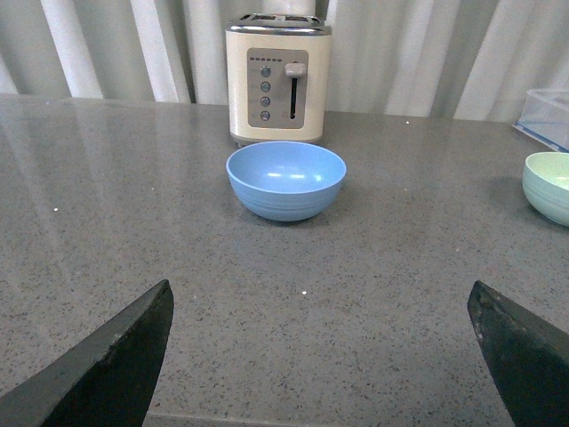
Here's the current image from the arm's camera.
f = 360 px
Q1. Is the camera closer to the surface at column 290, row 69 than to the surface at column 152, row 328? Answer in JSON.
A1. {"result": false}

Q2. Is distance camera to the surface at column 290, row 197 smaller than 200 mm? Answer in JSON.
A2. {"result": false}

Q3. The surface at column 130, row 312 and the surface at column 412, row 371: which one is nearer to the camera? Answer in JSON.
A3. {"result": "surface at column 130, row 312"}

Q4. Which lies at a shorter distance from the camera: the surface at column 185, row 228 or the surface at column 83, row 35? Answer in JSON.
A4. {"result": "surface at column 185, row 228"}

